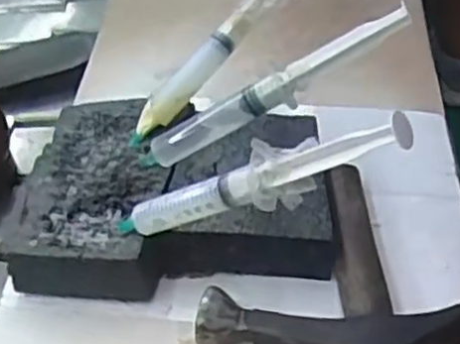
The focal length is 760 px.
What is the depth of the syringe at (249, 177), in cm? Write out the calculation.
Endpoints: (141, 236), (408, 117)
Actual size ≈ 13.0 cm
Size in pixels = √((408 - 141)² + (236 - 117)²) = 292 px
Distance = focal length × actual size / size in pixels = 760 × 13.0 / 292 = 33.8 cm
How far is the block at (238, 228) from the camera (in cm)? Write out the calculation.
Endpoints: (149, 237), (334, 237)
Actual size ≈ 10.2 cm
Size in pixels = 334 - 149 = 185 px
Distance = focal length × actual size / size in pixels = 760 × 10.2 / 185 = 41.9 cm
